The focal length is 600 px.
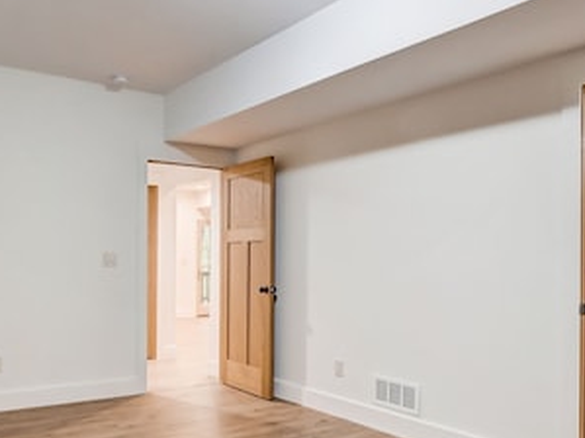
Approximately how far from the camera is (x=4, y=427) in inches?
158

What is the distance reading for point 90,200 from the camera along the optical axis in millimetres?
5017

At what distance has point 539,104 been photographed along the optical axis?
3.51 meters

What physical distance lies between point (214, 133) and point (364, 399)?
2518 mm

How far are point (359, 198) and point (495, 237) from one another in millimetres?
1199

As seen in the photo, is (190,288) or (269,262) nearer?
(269,262)

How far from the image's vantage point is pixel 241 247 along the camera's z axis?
18.2 ft

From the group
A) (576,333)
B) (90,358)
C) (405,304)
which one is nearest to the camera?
(576,333)

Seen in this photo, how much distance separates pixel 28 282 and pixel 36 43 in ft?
5.97

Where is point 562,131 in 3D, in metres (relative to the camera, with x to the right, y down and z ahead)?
(1.41, -0.45, 3.39)

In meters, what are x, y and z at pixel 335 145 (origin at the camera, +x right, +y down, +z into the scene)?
(0.32, -0.56, 4.84)

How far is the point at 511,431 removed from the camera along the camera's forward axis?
3.47 m

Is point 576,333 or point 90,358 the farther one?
point 90,358

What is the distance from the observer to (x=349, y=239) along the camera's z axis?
4643 millimetres

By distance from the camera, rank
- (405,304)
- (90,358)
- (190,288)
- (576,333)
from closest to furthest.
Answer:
1. (576,333)
2. (405,304)
3. (90,358)
4. (190,288)

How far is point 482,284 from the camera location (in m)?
3.69

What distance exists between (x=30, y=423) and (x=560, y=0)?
4.08 meters

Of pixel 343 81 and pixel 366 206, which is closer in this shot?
pixel 343 81

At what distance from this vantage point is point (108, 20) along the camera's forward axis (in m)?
3.74

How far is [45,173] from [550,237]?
146 inches

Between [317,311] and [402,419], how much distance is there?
1.14m

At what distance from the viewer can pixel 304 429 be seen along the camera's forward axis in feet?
13.8

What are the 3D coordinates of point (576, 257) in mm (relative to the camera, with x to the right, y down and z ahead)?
(1454, 207, 3266)
